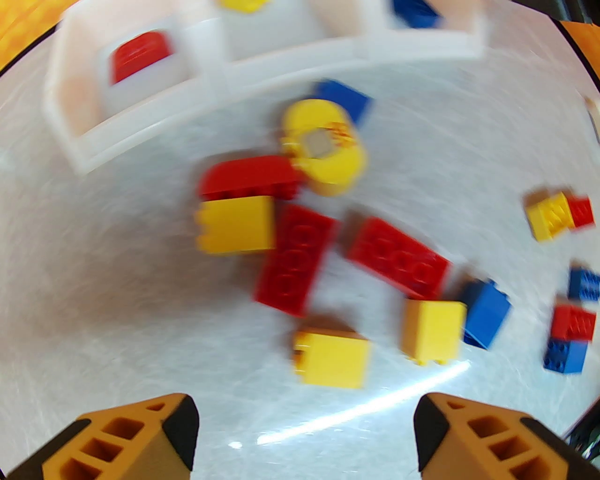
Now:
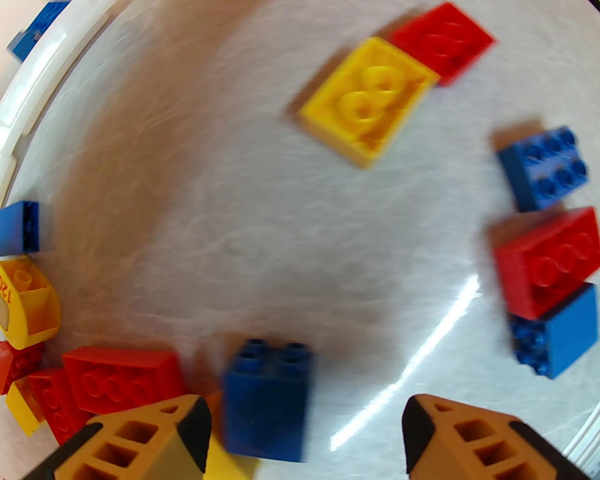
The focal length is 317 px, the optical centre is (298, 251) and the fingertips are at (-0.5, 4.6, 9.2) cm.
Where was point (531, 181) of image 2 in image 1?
[581, 286]
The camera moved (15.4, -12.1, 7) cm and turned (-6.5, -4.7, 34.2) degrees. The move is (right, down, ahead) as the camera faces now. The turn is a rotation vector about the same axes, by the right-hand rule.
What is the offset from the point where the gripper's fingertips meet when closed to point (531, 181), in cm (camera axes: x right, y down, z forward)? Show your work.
Match in image 1: (581, 286)
Lens distortion: too large to triangulate
Estimated depth ≈ 10.3 cm
Right of the camera ≈ 10.0 cm
Down from the camera ≈ -3.0 cm
Offset = (right, down, depth) - fingertips = (10.0, -3.0, 10.3) - (-0.5, 4.6, 9.2) = (10.5, -7.6, 1.1) cm
Is that point where the fingertips would close? no
